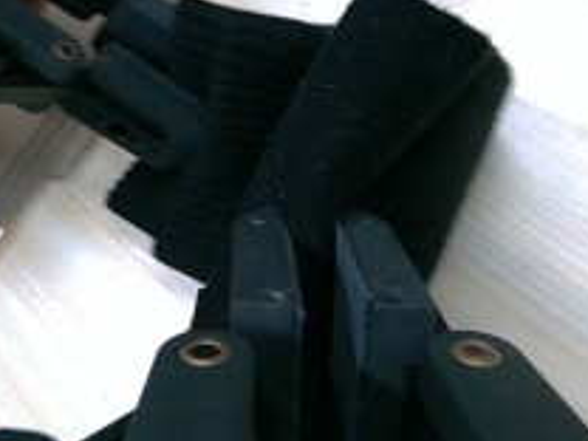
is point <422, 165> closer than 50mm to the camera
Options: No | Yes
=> No
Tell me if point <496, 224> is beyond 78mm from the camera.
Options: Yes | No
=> Yes
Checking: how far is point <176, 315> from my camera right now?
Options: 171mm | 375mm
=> 171mm
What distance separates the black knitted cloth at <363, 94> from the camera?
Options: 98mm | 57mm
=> 98mm
